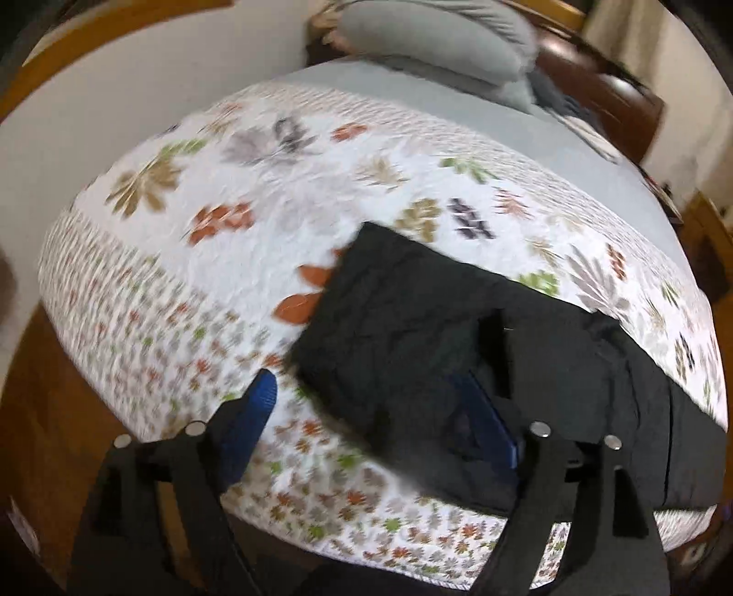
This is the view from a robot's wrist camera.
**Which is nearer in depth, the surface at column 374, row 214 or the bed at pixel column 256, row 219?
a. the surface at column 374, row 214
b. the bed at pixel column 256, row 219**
b

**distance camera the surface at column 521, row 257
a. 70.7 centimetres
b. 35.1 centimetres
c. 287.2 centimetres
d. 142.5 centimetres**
b

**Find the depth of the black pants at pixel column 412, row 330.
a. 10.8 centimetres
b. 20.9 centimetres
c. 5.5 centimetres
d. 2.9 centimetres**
b

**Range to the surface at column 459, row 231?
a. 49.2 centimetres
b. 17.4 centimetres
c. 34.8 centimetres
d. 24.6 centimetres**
c

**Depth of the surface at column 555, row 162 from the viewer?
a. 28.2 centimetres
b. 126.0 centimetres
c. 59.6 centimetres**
c

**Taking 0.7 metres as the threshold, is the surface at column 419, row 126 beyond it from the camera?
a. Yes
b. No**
b

